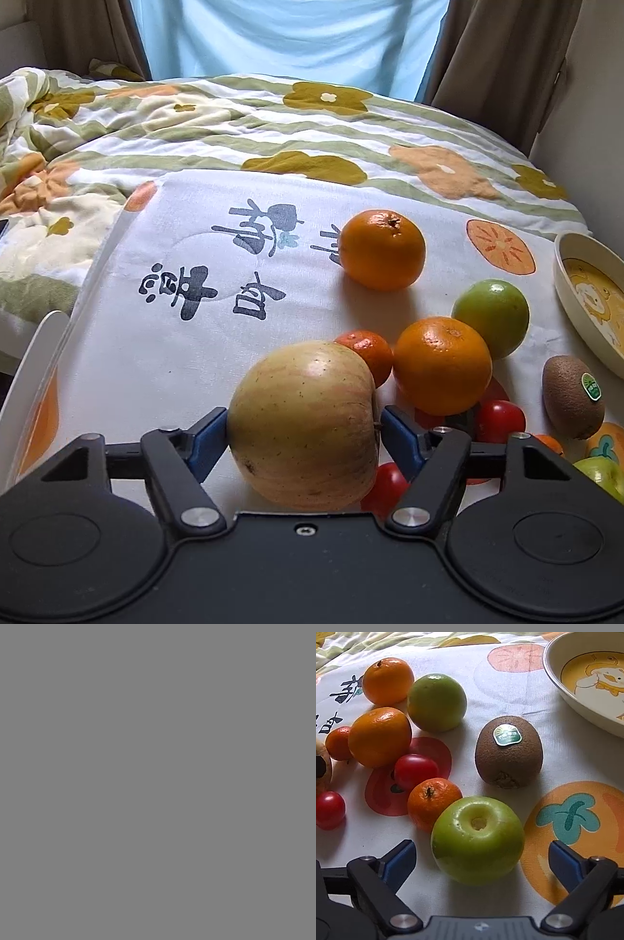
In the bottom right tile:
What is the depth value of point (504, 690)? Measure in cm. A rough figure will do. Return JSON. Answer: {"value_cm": 27}
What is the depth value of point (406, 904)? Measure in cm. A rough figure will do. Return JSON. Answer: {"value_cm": 16}
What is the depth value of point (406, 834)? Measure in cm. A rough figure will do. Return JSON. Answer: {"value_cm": 19}
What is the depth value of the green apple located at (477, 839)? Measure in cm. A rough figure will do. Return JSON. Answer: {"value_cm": 12}
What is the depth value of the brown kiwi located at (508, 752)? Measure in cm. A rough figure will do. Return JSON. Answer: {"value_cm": 17}
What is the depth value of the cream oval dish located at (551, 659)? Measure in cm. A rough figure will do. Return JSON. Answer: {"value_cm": 24}
